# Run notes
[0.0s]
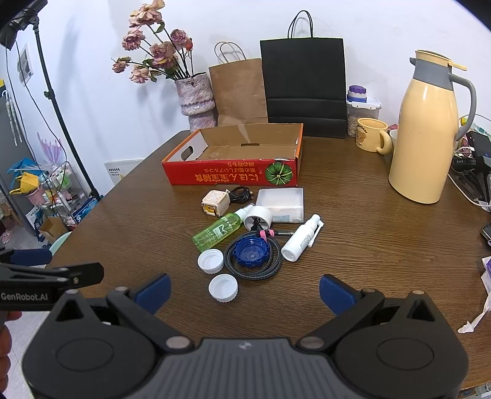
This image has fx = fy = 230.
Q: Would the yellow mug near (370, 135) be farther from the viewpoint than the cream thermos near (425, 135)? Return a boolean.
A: True
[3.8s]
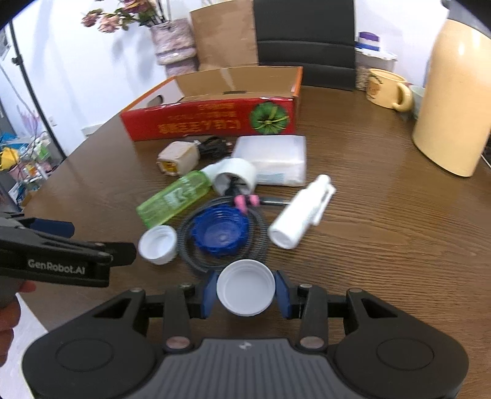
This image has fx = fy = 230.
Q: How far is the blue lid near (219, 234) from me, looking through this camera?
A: Approximately 21.6 centimeters.
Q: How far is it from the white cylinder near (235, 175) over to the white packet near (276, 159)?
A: 4.9 centimeters or so.
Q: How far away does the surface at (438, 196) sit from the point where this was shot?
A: It's about 22.9 centimeters away.
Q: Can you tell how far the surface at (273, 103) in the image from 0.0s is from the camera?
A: It's roughly 66.0 centimeters from the lens.
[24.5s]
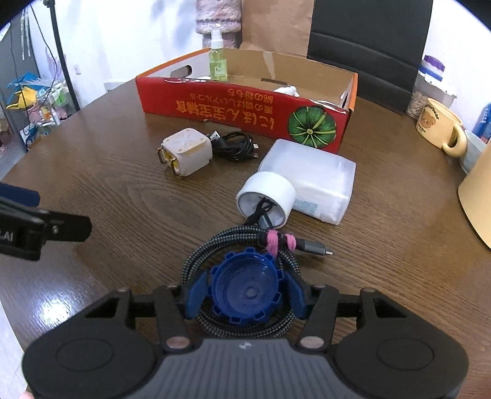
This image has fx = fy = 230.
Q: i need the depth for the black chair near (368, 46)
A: Estimated at 32.6 centimeters.
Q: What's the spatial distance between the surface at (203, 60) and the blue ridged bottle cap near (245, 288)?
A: 48.8 centimeters
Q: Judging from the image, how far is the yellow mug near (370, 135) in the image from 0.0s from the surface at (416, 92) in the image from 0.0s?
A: Close to 25.2 centimeters.
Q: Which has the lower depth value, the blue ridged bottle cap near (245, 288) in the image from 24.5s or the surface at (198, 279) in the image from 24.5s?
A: Should be the surface at (198, 279) in the image from 24.5s.
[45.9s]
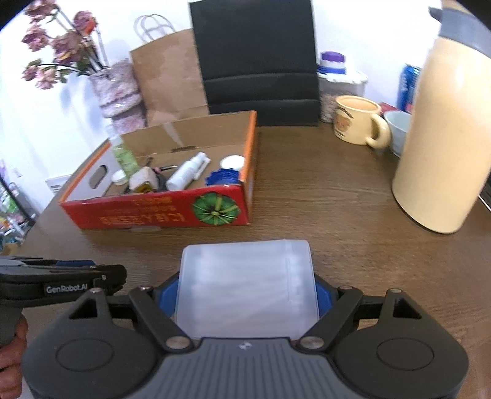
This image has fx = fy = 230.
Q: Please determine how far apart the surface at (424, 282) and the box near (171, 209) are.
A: About 32.7 centimeters, straight-line.
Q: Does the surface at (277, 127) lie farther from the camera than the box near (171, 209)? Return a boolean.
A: True
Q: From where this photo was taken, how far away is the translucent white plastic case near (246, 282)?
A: Its depth is about 11.8 centimeters.
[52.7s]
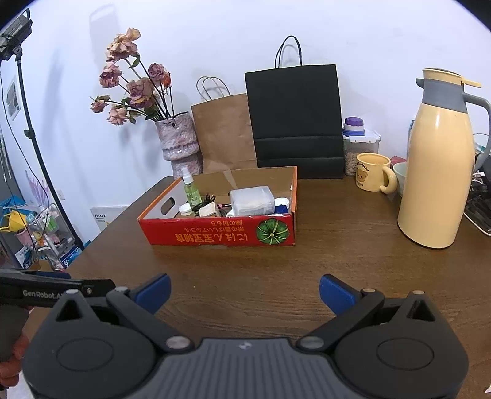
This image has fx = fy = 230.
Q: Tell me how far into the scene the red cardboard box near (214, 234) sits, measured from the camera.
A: It's about 42.9 centimeters away.
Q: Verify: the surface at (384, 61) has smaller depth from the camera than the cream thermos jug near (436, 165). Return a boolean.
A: False
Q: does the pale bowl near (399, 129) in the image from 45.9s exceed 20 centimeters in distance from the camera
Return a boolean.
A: True
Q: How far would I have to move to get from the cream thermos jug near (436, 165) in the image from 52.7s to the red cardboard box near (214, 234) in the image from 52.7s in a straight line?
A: They're about 41.3 centimeters apart.
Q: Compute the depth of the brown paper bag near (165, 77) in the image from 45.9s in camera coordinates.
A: It's 47.8 centimeters away.
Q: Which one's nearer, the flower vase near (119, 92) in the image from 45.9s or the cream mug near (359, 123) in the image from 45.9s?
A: The cream mug is nearer.
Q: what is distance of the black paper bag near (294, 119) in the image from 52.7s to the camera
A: The depth is 56.8 centimeters.
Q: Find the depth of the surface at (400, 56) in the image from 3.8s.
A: Around 41.6 centimeters.
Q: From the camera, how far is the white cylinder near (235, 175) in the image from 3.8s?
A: Maybe 23.6 centimeters.
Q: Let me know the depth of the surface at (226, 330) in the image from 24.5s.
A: About 12.7 centimeters.
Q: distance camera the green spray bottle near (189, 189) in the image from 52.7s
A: Around 52.8 centimeters.
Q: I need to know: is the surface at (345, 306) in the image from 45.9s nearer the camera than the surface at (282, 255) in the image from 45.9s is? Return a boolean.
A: True
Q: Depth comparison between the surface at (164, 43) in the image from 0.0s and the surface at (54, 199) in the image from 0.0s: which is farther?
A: That's the surface at (54, 199) in the image from 0.0s.
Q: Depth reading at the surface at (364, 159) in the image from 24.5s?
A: Somewhere near 27.1 centimeters.
